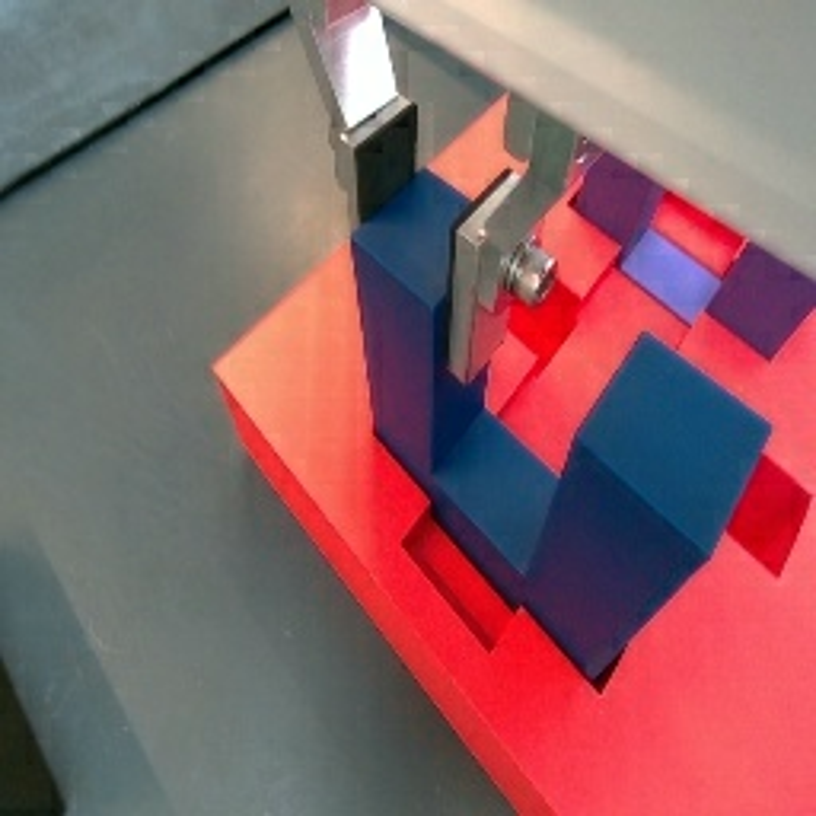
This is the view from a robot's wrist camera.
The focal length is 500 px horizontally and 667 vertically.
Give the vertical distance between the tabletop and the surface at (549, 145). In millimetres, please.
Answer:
156
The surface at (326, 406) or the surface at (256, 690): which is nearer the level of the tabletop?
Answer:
surface at (256, 690)
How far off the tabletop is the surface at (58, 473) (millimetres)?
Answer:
0
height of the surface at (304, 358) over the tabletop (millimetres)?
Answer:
53
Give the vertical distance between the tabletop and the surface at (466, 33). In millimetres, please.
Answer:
178
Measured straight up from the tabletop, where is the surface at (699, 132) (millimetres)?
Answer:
183
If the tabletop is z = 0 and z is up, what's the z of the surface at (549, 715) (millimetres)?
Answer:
54
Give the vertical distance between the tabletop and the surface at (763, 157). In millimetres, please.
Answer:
185
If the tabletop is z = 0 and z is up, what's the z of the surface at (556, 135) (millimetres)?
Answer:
158
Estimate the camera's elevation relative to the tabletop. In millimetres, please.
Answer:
222
